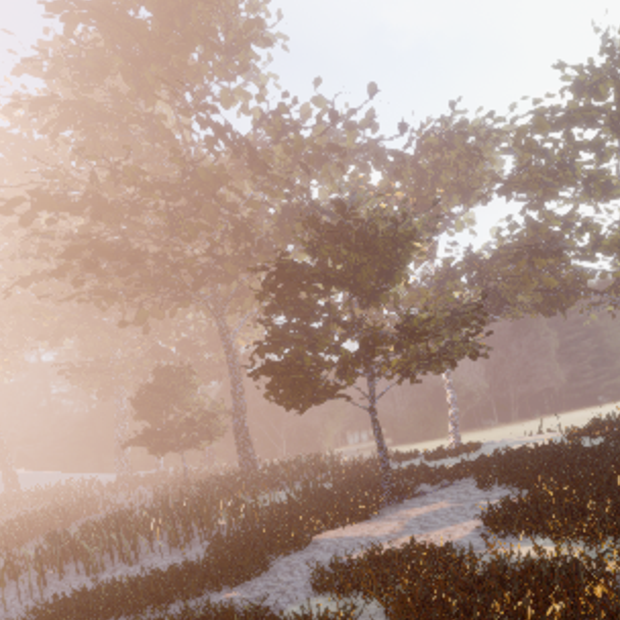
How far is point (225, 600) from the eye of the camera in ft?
38.7

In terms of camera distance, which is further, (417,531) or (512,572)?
(417,531)

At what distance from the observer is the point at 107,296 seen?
102ft

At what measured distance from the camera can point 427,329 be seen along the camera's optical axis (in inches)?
744

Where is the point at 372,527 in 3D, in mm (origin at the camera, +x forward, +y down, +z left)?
(15633, 5494, -1588)

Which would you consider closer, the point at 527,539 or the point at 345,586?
the point at 345,586

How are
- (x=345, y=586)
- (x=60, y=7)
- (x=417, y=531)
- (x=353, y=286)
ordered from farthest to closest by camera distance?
(x=60, y=7)
(x=353, y=286)
(x=417, y=531)
(x=345, y=586)

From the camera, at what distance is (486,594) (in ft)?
26.0

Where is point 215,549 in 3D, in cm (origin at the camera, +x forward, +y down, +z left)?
(1699, 651, 250)

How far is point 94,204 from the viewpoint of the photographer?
2857 centimetres

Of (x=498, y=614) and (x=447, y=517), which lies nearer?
(x=498, y=614)

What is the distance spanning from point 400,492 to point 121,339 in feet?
135

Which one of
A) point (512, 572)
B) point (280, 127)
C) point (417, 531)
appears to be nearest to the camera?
point (512, 572)

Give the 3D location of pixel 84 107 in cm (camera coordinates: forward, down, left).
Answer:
(3291, -904, 1026)

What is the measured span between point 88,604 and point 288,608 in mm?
4326

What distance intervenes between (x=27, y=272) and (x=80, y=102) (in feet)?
62.8

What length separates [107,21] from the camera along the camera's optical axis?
105ft

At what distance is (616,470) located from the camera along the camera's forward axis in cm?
1485

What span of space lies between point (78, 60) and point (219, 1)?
7.13m

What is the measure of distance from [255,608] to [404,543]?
11.2 feet

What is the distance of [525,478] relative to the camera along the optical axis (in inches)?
664

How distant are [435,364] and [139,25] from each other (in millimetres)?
21166

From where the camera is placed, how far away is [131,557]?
19.5m
